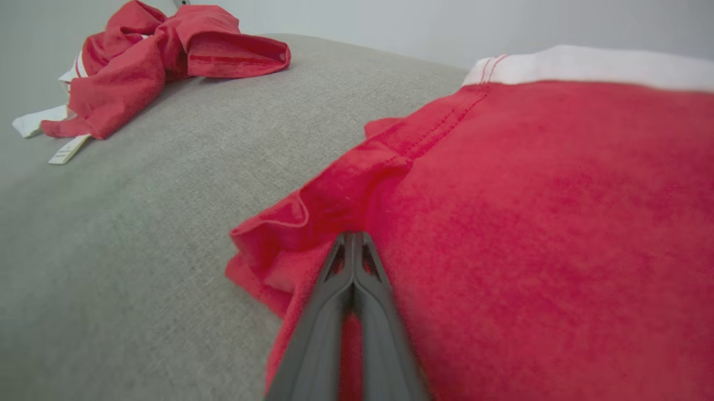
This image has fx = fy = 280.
Query: Tell me: pixel x=96, y=106 or pixel x=323, y=306, which is nearer the camera?
Result: pixel x=323, y=306
Query: From where this photo was taken, how far away is pixel x=149, y=40? In metres, please.
Result: 0.227 m
Query: Camera distance of pixel x=360, y=248? In metres, please.
Result: 0.091 m
Query: pixel x=291, y=283 or pixel x=168, y=35 nearer to camera
Result: pixel x=291, y=283
Query: From where this photo was taken, how far away is pixel x=234, y=184? In metres, please.
Result: 0.136 m
